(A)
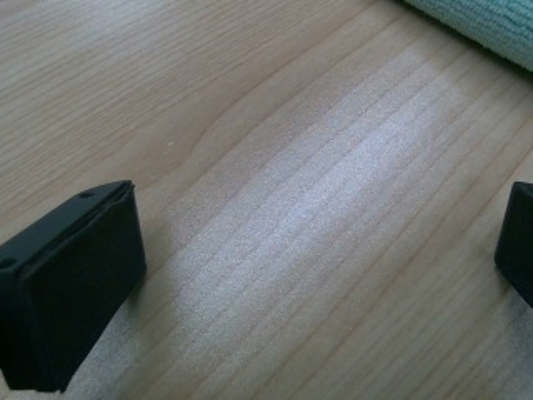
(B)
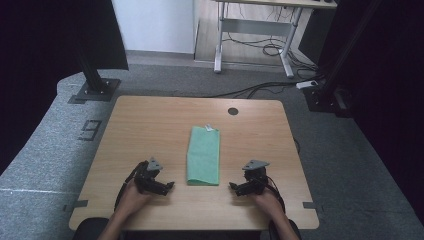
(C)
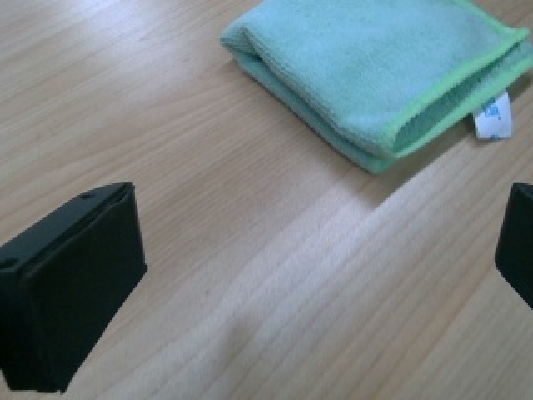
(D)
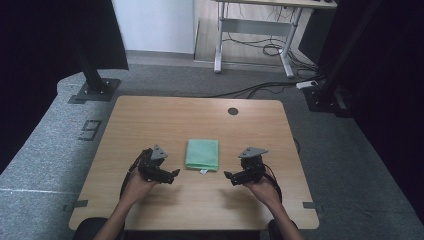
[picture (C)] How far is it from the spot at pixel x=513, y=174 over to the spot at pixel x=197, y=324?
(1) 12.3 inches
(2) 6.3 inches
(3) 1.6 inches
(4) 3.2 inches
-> (2) 6.3 inches
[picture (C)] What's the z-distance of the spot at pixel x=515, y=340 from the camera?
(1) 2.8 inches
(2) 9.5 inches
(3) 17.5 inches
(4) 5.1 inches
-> (4) 5.1 inches
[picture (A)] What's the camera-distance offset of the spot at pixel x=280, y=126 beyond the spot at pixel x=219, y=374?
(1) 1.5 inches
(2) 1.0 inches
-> (2) 1.0 inches
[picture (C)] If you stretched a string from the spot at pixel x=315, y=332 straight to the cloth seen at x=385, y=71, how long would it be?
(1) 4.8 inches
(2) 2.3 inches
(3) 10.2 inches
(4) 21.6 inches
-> (1) 4.8 inches
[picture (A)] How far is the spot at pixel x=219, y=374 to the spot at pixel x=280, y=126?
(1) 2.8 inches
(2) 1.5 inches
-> (1) 2.8 inches
